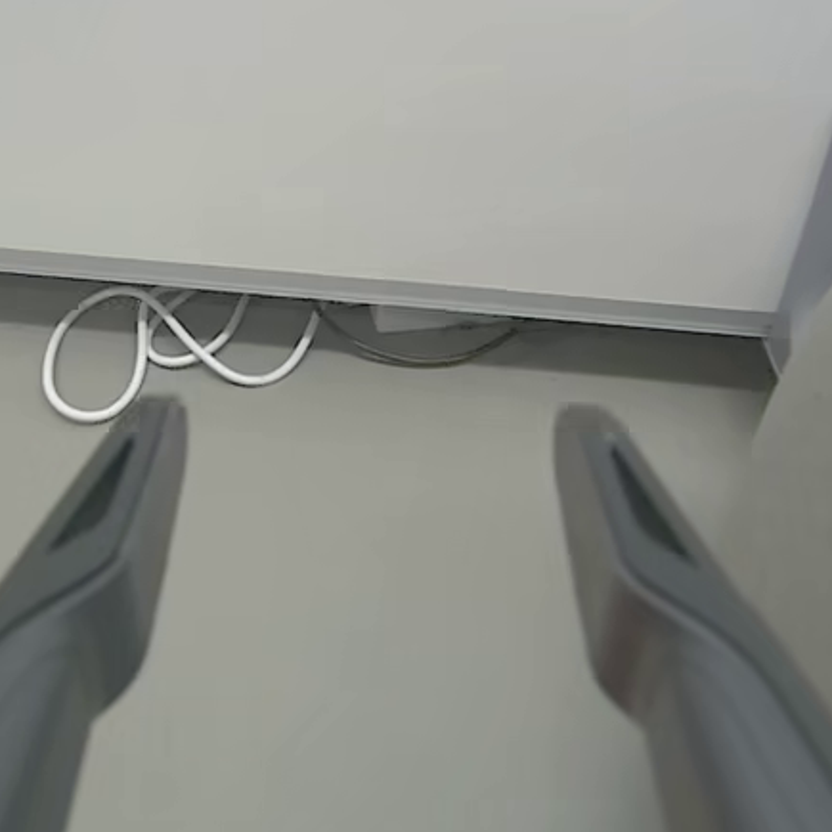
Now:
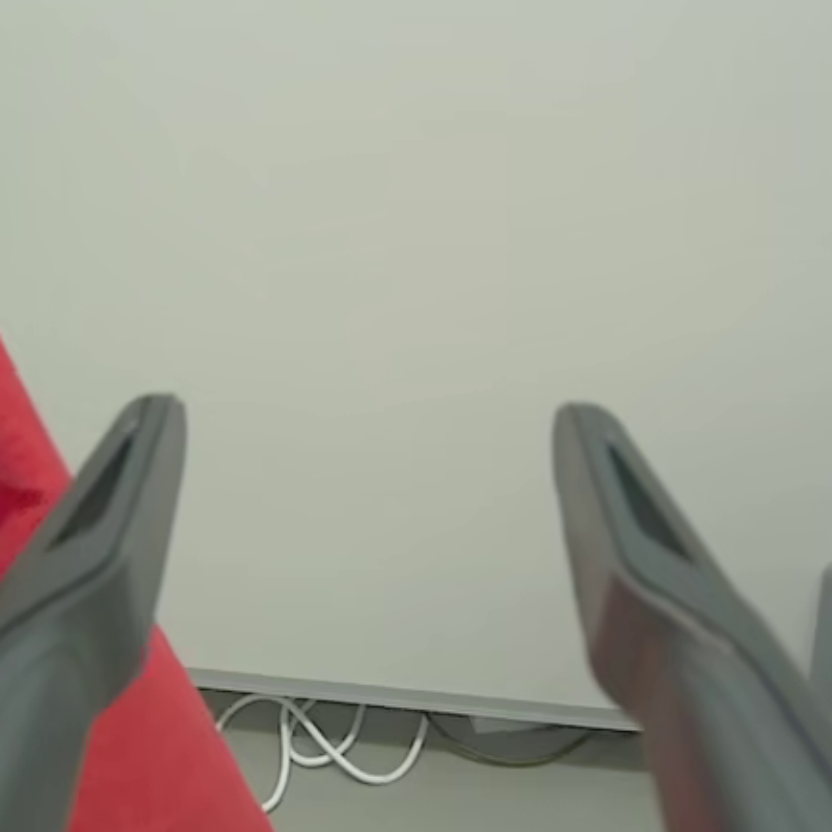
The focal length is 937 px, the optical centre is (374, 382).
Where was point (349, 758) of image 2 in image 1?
[220, 358]
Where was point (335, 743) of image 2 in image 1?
[204, 342]
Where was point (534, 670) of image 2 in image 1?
[448, 244]
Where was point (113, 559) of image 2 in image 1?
on the gripper
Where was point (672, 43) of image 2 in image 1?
out of view
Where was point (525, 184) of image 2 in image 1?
out of view
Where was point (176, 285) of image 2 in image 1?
out of view
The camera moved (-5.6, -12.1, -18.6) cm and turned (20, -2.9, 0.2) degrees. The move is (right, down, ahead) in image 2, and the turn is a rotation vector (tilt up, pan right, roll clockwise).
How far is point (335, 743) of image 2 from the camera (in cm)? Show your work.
Match in image 1: (204, 342)
Lens distortion: small
Without the rotation = (204, 342) rotated by (-20, 2.9, -0.2) degrees = (247, 678)
Disparity in x = 247 - 335 = -88 px
Pixels from centre = 247 - 374 = -127 px
Depth = (focal length * move right - pixels from centre * move ahead) / disparity = (937 * (-5.6) - (-127) * (-18.6)) / (-88) = (-5247.2 - 2362.2) / (-88) = -7609.4 / (-88) = 86.5 cm
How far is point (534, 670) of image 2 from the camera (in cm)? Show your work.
Match in image 1: (448, 244)
Lens distortion: small
Without the rotation = (448, 244) rotated by (-20, 2.9, -0.2) degrees = (498, 575)
Disparity in y = 575 - 670 = -95 px
Pixels from centre = 575 - 382 = 193 px
Depth = (focal length * move down - pixels from centre * move ahead) / disparity = (937 * (-12.1) - 193 * (-18.6)) / (-95) = (-11337.7 - (-3589.8)) / (-95) = -7747.9 / (-95) = 81.6 cm
